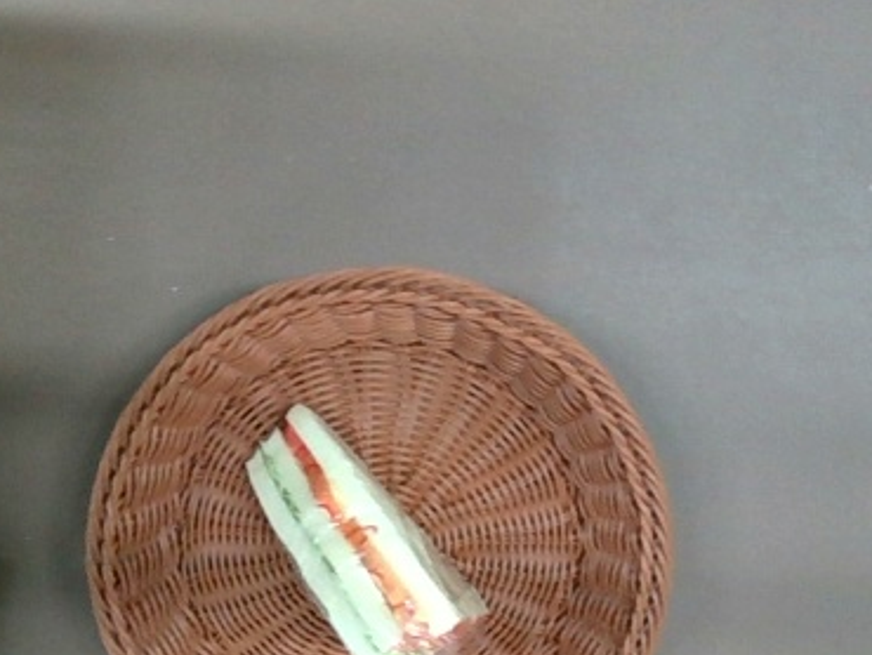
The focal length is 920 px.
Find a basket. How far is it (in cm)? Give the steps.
Pixel: (170, 592)
Edge pixels: (88, 548), (670, 548)
Apparent size = 670 - 88 = 582 px
Actual size ≈ 29.3 cm
Distance = focal length · actual size / apparent size = 920 · 29.3 / 582 = 46.3 cm
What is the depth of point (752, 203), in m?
0.48
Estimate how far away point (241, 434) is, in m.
0.49
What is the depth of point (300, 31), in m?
0.47
